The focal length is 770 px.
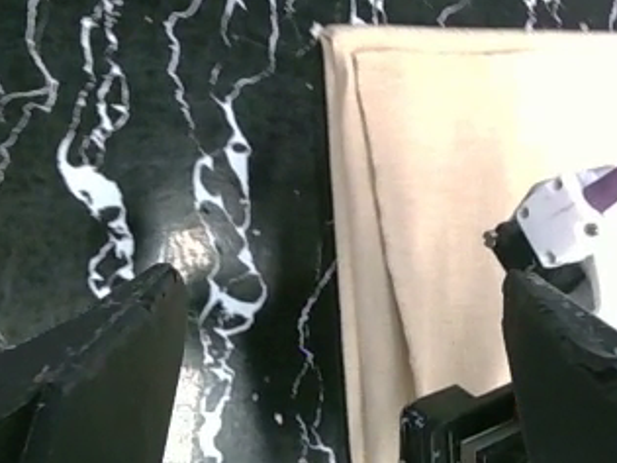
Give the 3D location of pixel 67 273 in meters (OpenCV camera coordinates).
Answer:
(-0.096, 0.017, 0.314)

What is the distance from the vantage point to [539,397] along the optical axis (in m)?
0.122

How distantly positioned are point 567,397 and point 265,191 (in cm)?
24.4

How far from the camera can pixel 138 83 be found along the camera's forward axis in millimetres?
321

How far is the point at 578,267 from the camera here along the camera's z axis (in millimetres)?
196

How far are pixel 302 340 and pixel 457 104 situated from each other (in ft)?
0.437

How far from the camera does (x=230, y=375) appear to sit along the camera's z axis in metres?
0.338

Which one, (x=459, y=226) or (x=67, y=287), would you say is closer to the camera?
(x=67, y=287)

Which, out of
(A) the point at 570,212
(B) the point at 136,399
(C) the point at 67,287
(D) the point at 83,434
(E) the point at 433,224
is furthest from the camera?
(E) the point at 433,224

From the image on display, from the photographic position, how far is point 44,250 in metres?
0.311

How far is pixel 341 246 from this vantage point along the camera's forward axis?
34.8cm

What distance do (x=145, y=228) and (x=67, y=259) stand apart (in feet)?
0.109

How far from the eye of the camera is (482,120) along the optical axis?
1.210 feet

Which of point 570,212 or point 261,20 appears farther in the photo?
point 261,20

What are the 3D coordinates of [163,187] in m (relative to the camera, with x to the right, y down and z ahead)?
(-0.061, -0.019, 0.326)

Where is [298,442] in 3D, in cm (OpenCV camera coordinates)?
(-0.4, 9.4, 34.9)

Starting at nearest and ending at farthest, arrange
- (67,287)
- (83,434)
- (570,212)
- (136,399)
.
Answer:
(83,434) → (136,399) → (570,212) → (67,287)

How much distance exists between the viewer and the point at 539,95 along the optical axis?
0.381 m

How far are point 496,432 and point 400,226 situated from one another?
152 mm

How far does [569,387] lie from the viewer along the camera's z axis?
0.345 feet

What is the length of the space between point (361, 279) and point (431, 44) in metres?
0.116

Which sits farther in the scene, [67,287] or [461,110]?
[461,110]
